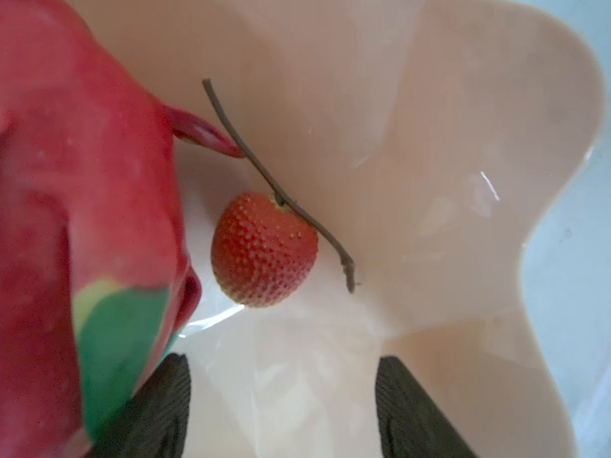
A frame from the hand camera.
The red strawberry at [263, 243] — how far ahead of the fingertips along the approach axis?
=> 2.9 cm.
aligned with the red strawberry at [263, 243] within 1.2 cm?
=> No.
